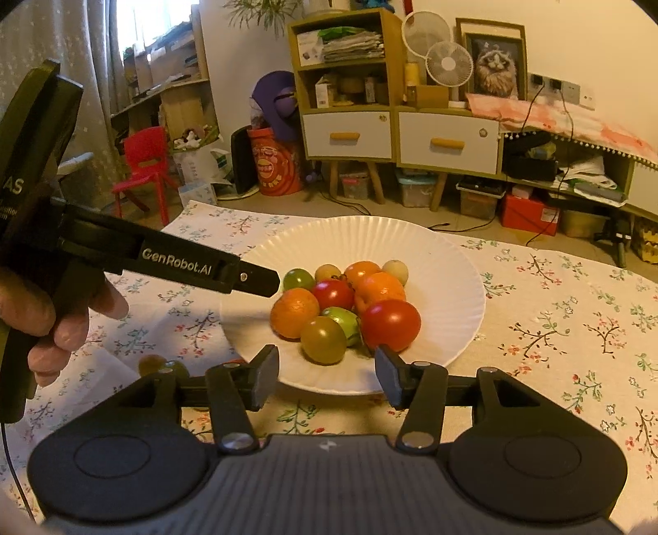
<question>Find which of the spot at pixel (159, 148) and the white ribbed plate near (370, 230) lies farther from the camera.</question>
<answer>the spot at pixel (159, 148)</answer>
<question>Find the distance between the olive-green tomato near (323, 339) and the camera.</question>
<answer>18.7 cm</answer>
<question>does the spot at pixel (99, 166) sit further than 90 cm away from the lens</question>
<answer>yes</answer>
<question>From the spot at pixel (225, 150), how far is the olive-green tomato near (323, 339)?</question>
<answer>162.7 cm</answer>
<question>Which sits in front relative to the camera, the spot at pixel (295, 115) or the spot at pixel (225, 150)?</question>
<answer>the spot at pixel (295, 115)</answer>
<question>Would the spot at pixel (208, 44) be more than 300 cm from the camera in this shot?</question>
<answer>no</answer>
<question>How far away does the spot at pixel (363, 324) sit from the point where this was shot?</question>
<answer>19.6 cm</answer>
